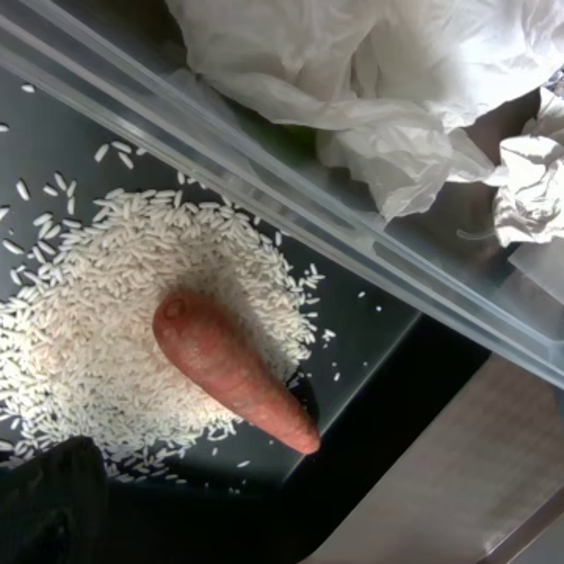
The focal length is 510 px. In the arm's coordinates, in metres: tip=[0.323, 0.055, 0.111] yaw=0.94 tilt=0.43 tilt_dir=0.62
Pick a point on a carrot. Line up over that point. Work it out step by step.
Carrot: at (204, 345)
Spot straight below the gripper: (205, 207)
Error right in the image ≈ -0.011 m
Error up in the image ≈ -0.039 m
Image right, in the arm's axes = (cos(yaw), sin(yaw)) = (cos(0.94), sin(0.94)) = (0.590, 0.808)
Image up, in the arm's axes = (-sin(yaw), cos(yaw)) = (-0.808, 0.590)
Move = error right * image right + error up * image up = -0.011 * (0.590, 0.808) + (-0.039) * (-0.808, 0.590) = (0.025, -0.032) m
Goal = tip + move = (0.323, 0.055) + (0.025, -0.032) = (0.348, 0.023) m
Distance to move = sqrt(0.025^2 + (-0.032)^2) = 0.041 m
Lined up before moving (within 0.02 m)? 0.041 >= 0.02, so no
